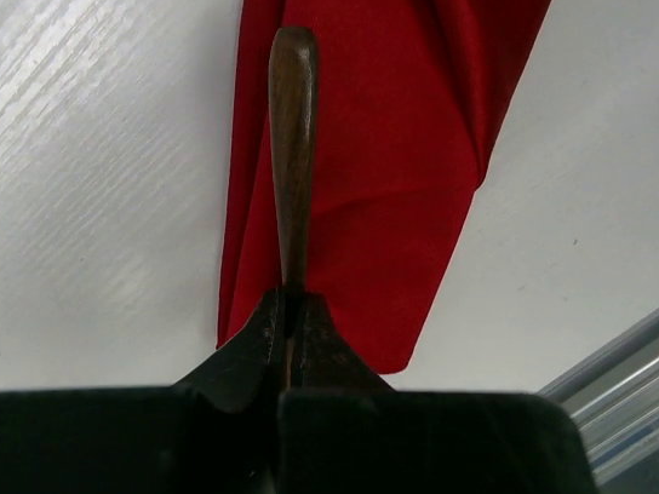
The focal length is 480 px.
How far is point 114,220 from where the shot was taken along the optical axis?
153mm

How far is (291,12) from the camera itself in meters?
0.128

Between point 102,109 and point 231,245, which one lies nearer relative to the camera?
point 102,109

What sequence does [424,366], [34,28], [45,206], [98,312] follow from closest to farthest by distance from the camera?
[34,28] → [45,206] → [98,312] → [424,366]

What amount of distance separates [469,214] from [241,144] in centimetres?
9.5

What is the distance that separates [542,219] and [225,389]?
0.166 meters

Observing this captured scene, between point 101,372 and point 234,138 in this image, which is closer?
point 234,138

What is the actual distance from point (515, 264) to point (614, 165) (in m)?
0.055

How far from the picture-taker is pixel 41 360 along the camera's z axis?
0.568 ft

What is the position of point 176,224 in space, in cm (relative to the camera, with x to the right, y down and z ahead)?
(-5.2, -0.8, 15.9)

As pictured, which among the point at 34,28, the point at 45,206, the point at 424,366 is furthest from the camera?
the point at 424,366

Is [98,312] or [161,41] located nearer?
[161,41]

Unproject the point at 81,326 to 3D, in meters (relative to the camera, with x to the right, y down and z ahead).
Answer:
(-0.091, 0.029, 0.170)

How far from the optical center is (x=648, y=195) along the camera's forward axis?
0.206 metres

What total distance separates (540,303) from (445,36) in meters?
0.138

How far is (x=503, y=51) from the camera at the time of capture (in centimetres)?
14.5

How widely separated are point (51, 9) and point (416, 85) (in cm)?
10.3

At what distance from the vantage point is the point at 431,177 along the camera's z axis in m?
0.161

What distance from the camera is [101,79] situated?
0.431ft

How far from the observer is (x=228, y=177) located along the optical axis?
15.5cm

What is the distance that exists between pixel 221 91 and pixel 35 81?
0.166 ft

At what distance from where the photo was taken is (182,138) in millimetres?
146

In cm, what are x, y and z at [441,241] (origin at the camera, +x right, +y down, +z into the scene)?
(4.1, -0.2, 17.4)
